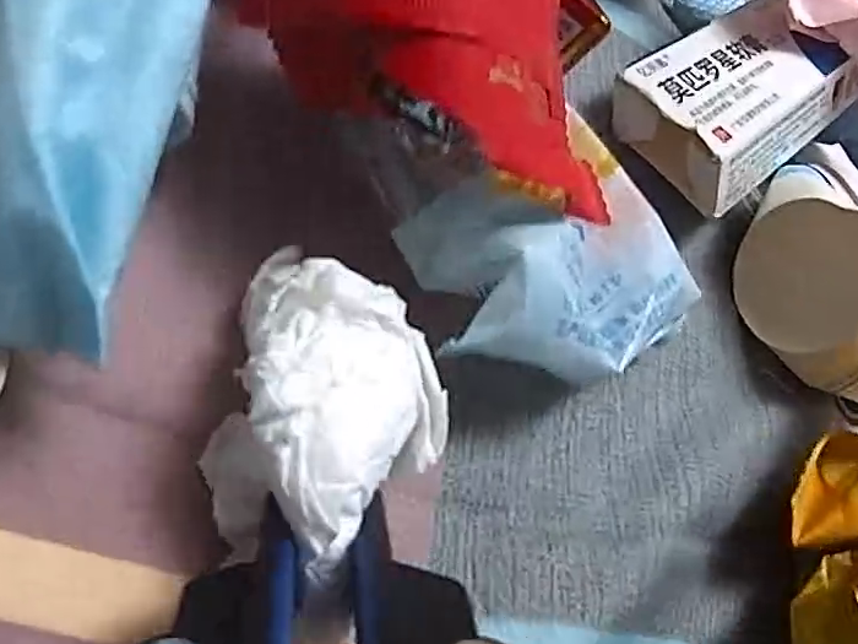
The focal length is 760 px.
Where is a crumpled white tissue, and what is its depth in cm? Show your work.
Pixel: (338, 387)
Opposite edges: (297, 542), (370, 279)
Apparent size = √((370 - 297)² + (542 - 279)²) = 273 px
True size ≈ 4.3 cm
Distance from the camera = focal length · true size / apparent size = 760 · 4.3 / 273 = 12.0 cm
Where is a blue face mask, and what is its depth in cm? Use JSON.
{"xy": [56, 92], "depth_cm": 8.6}
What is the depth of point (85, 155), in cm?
9.0
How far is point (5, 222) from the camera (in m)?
0.089
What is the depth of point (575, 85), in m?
0.206
